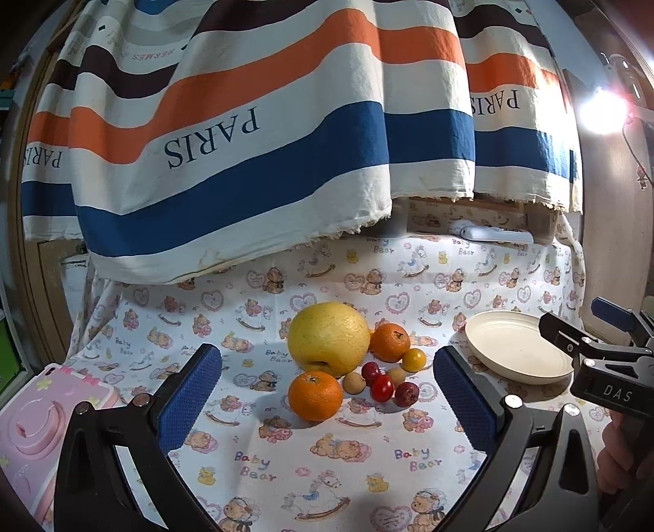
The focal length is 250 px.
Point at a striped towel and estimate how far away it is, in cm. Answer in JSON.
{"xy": [198, 135], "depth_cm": 23.8}
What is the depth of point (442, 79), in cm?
21.8
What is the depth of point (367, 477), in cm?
14.2
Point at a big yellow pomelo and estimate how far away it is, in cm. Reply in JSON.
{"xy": [328, 335], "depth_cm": 23.4}
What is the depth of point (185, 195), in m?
0.251
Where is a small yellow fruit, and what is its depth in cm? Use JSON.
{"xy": [414, 359], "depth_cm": 26.7}
